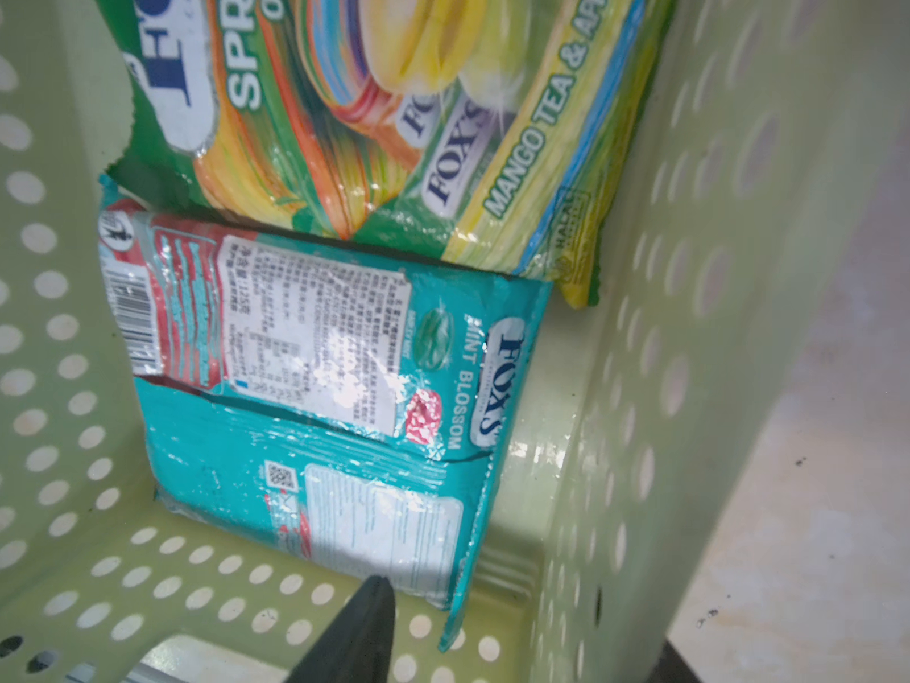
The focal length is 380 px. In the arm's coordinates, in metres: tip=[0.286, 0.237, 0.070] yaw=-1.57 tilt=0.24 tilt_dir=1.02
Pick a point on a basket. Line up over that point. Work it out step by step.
Basket: pixel (87, 575)
Going straight down, the gripper lands at: (524, 457)
Error right in the image ~ -0.171 m
Error up in the image ~ -0.049 m
Image right, in the arm's axes = (cos(yaw), sin(yaw)) = (cos(-1.57), sin(-1.57)) = (0.001, -1.000)
Image up, in the arm's axes = (-sin(yaw), cos(yaw)) = (1.000, 0.001)
Move = error right * image right + error up * image up = -0.171 * (0.001, -1.000) + (-0.049) * (1.000, 0.001) = (-0.049, 0.171) m
New position = tip + move = (0.286, 0.237) + (-0.049, 0.171) = (0.237, 0.408) m
Length of the move = sqrt((-0.049)**2 + 0.171**2) = 0.178 m
Lined up before moving (within 0.02 m)? 0.178 >= 0.02, so no
